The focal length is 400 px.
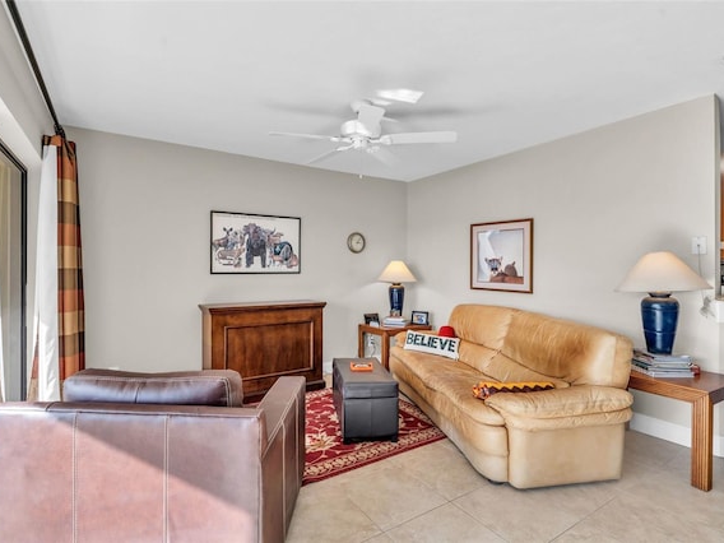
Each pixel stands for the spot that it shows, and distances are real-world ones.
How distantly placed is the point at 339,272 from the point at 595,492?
3.36m

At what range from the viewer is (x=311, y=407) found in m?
3.78

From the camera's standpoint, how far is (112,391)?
1554mm

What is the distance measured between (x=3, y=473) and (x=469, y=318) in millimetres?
3728

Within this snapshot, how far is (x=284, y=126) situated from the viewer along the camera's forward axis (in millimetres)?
3430

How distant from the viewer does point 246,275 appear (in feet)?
14.3

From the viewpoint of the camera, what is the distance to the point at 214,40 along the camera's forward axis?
84.5 inches

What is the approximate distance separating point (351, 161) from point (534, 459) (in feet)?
11.1

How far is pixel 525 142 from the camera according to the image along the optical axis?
12.8 ft

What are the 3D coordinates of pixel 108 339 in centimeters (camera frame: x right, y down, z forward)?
(-229, 62, 359)

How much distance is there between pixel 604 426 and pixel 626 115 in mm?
2373

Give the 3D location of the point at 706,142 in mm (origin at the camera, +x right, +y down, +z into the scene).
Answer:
(2415, -907, 2906)

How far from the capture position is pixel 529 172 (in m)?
4.07

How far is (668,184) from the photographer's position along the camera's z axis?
122 inches

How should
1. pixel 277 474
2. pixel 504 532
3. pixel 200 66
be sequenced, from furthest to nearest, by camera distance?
1. pixel 200 66
2. pixel 504 532
3. pixel 277 474

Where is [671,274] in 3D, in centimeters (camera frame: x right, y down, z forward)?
(201, 2, 269)

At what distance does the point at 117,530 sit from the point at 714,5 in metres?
3.37

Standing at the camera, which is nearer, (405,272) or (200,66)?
(200,66)

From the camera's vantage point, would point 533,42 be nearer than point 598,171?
Yes

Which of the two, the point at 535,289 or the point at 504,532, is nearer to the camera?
the point at 504,532

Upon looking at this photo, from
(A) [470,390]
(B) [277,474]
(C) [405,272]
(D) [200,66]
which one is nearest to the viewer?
(B) [277,474]

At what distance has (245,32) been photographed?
208 cm

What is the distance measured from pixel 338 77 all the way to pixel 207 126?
148cm
